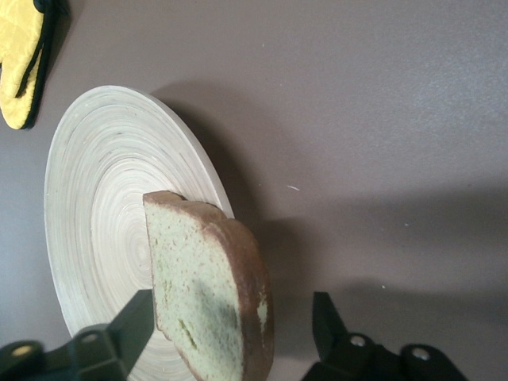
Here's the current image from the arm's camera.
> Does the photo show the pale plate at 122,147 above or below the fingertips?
Above
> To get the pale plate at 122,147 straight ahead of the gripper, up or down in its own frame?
up
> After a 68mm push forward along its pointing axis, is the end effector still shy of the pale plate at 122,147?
Yes
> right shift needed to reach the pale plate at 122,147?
No
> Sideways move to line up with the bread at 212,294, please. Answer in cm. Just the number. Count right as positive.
-1.3
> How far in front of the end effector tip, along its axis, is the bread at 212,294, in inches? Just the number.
0.2
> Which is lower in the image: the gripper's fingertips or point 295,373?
Point 295,373
